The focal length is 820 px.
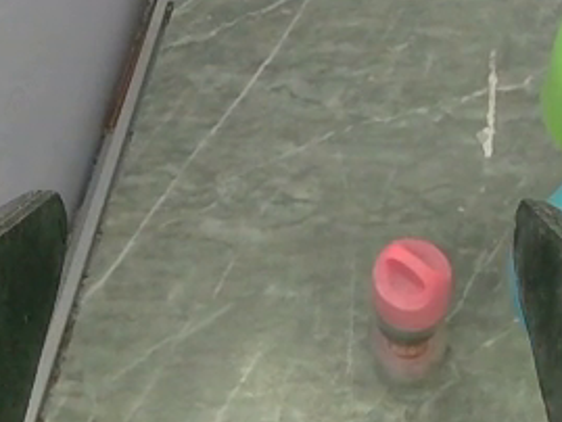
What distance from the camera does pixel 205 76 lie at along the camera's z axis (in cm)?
67.4

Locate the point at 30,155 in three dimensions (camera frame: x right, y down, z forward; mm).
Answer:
(-172, -39, 565)

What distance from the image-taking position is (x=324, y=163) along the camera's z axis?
2.041 ft

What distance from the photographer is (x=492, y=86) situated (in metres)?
0.64

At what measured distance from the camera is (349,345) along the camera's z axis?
0.55 meters

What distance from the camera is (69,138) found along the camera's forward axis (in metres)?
0.63

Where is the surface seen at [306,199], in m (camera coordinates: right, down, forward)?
(0.019, -0.009, 0.609)

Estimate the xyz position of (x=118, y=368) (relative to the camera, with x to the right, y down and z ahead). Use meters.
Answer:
(-0.108, 0.103, 0.561)

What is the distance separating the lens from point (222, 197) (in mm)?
616

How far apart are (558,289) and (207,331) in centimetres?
45.8

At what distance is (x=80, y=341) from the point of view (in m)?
0.57

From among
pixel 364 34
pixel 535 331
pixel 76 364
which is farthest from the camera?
pixel 364 34

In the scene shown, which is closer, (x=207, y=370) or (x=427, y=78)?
(x=207, y=370)

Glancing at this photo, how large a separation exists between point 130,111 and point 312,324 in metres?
0.24

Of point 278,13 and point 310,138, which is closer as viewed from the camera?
point 310,138

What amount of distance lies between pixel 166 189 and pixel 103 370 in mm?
141

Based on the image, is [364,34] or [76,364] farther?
[364,34]

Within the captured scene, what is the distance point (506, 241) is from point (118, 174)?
0.966 feet

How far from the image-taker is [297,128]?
64.0 cm

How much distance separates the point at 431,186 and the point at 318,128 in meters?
0.10

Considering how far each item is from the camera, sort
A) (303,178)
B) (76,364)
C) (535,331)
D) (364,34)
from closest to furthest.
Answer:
1. (535,331)
2. (76,364)
3. (303,178)
4. (364,34)

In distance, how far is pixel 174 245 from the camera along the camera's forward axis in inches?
23.65

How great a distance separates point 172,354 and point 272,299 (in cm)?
7.6
